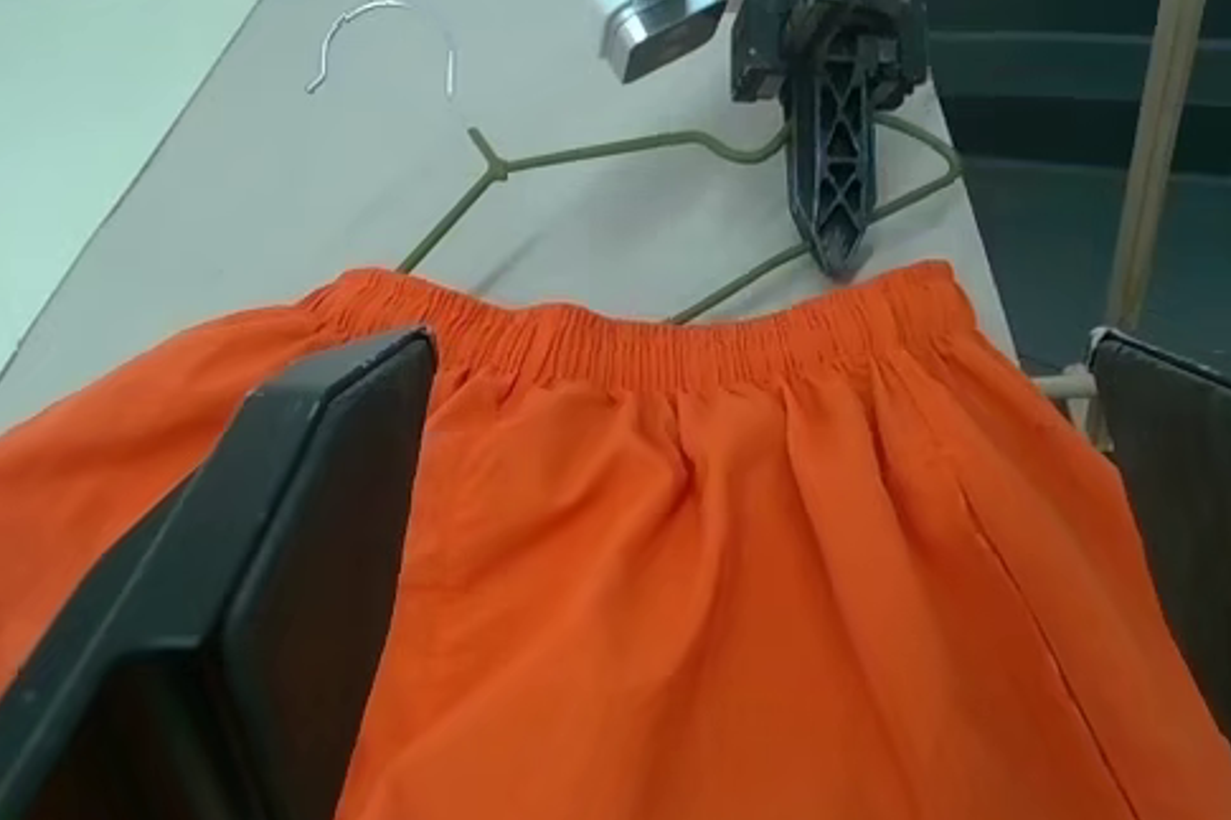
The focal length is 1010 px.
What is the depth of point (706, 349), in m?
0.314
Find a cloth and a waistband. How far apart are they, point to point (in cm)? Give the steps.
Cloth: at (780, 587), depth ~ 25.6 cm
Waistband: at (915, 308), depth ~ 31.9 cm
Difference in the image plane ~ 8.7 cm
Depth difference = 31.9 - 25.6 = 6.3 cm
Distance = sqrt(difference in the image plane**2 + depth difference**2) = sqrt(8.7**2 + 6.3**2) = 10.7 cm
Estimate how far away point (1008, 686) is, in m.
0.230
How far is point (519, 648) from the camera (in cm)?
24.8
